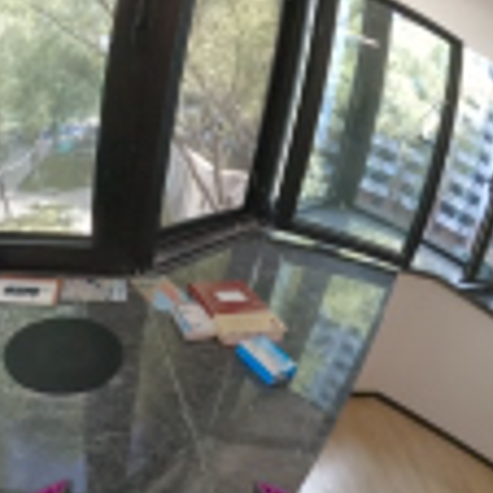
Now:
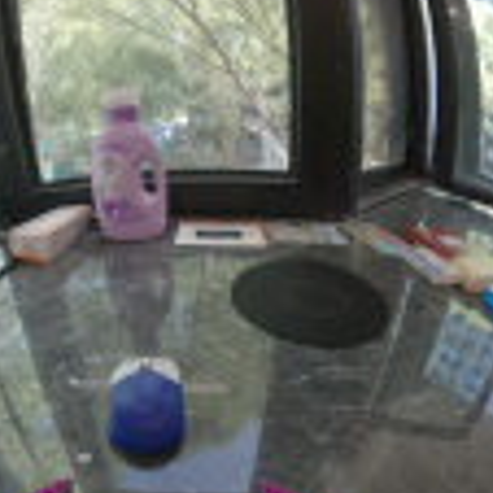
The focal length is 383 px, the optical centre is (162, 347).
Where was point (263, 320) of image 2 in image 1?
[18, 371]
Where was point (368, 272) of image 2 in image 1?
[124, 329]
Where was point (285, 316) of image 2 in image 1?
[35, 368]
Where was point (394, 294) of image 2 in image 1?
[136, 349]
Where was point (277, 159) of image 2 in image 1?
[83, 223]
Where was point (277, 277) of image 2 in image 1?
[45, 333]
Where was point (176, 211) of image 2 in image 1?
out of view
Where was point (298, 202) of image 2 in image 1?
[96, 261]
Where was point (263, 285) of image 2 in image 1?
[32, 341]
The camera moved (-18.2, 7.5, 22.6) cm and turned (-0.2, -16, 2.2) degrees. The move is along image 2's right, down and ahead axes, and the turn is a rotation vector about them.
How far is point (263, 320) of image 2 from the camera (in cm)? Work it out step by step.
Match in image 1: (18, 371)
Lens distortion: too large to triangulate
Depth ≈ 43.8 cm
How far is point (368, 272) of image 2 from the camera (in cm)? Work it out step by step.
Match in image 1: (124, 329)
Lens distortion: too large to triangulate
Depth ≈ 52.6 cm
